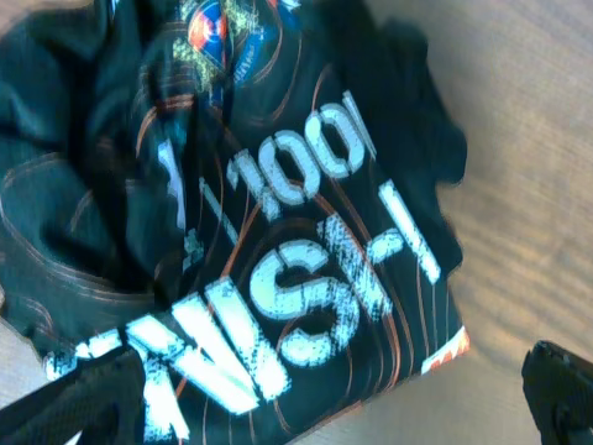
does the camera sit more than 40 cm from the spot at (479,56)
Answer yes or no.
no
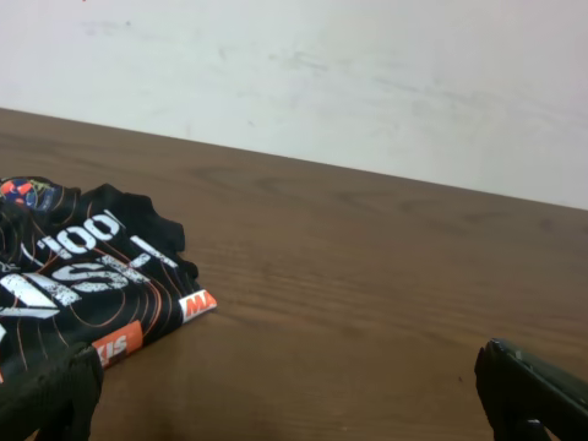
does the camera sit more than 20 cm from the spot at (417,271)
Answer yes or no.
yes
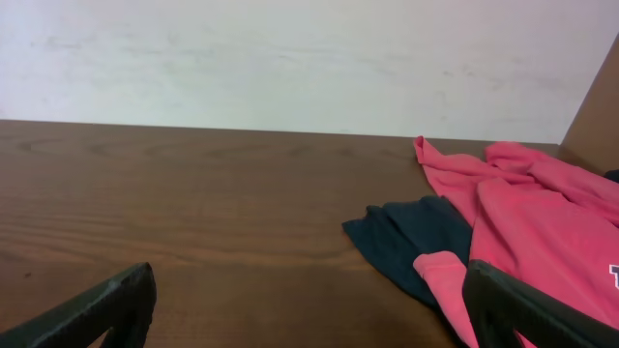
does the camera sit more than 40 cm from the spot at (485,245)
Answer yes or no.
no
